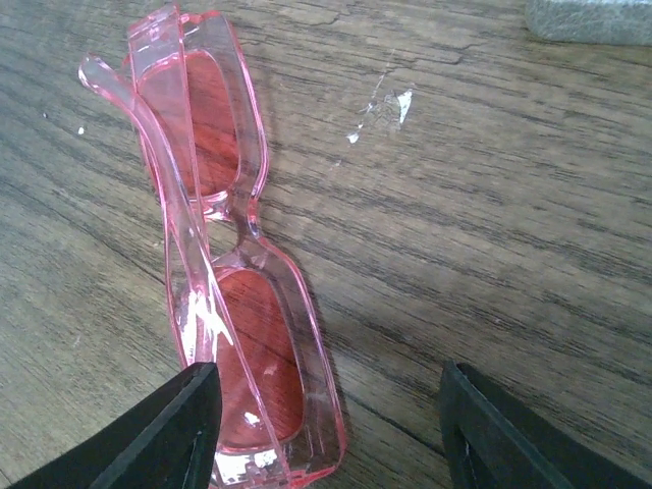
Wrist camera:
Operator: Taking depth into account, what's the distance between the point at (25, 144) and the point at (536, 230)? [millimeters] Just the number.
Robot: 197
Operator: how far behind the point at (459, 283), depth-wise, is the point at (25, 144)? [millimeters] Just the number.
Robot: 62
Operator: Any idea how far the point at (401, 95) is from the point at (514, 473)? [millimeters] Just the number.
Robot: 102
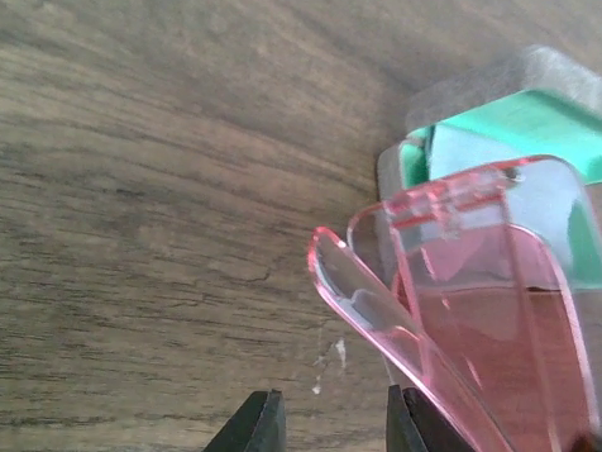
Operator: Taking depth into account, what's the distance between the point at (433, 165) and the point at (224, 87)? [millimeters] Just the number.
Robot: 94
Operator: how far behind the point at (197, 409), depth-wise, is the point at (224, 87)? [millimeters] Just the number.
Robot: 38
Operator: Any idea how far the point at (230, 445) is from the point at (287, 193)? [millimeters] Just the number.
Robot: 131
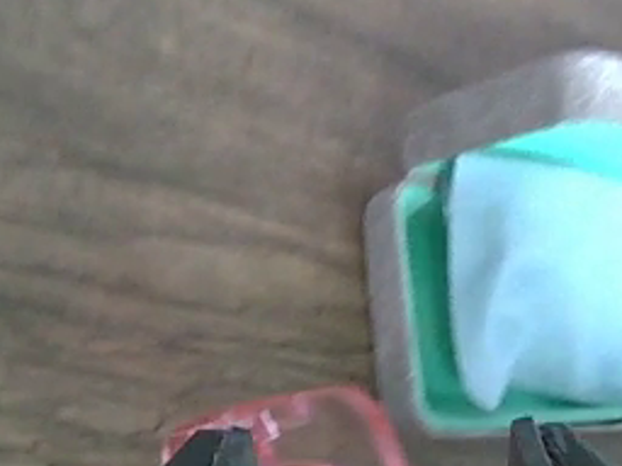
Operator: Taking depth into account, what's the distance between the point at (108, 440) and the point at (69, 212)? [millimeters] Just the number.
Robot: 50
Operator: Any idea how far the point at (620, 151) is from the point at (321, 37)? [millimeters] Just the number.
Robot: 90
